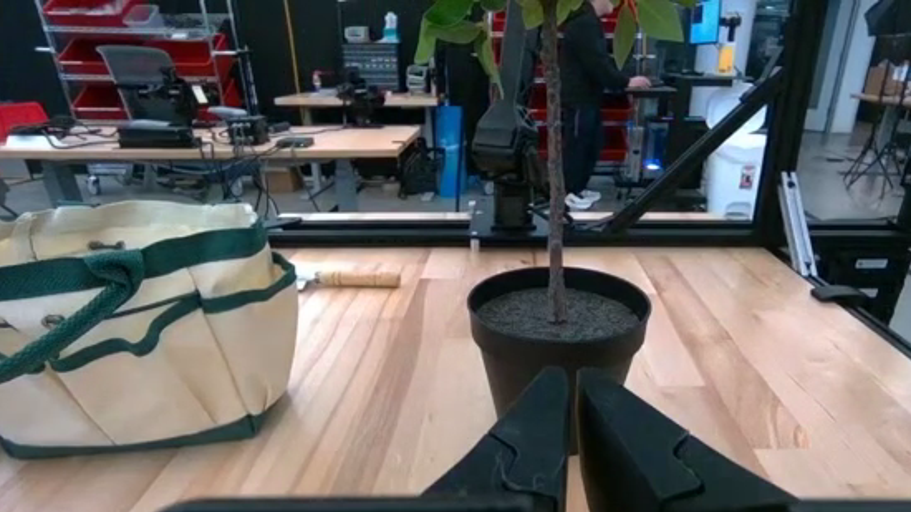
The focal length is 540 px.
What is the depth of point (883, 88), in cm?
446.2
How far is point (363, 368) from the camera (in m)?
0.460
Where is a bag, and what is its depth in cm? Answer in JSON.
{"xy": [146, 304], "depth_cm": 31.7}
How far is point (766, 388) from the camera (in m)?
0.439
